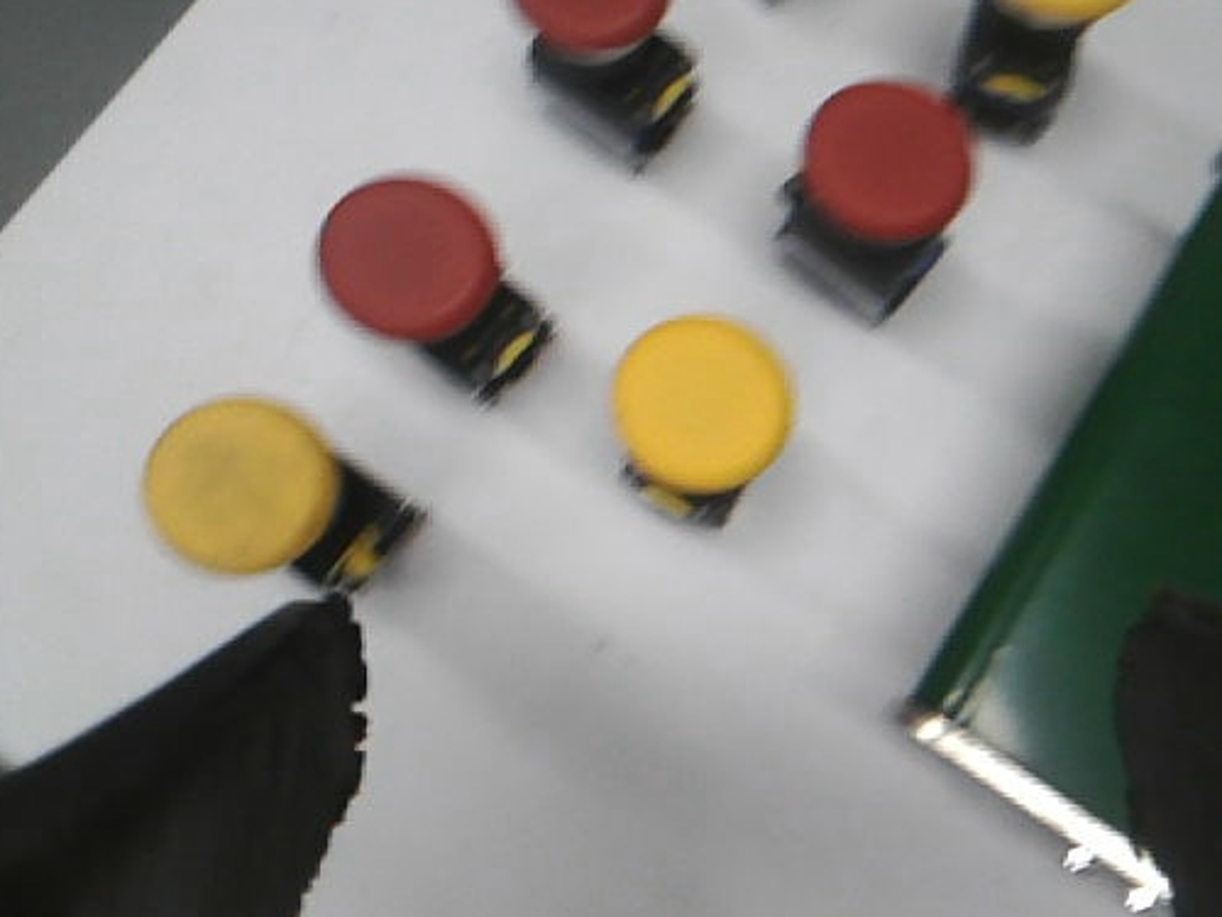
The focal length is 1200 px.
In the picture, is moving to the yellow button located at (243, 480) from the centre a move towards or away from the right edge?
away from
If you stood facing the lens, would the yellow button located at (243, 480) be on your right compared to the red button located at (888, 150)?
yes
Because of the red button located at (888, 150), which side of the frame is the safe lane, right or left?
left
If you swept your eyes down from the top edge of the picture, which of the yellow button located at (243, 480) or the red button located at (888, 150) would you come to first?
the red button
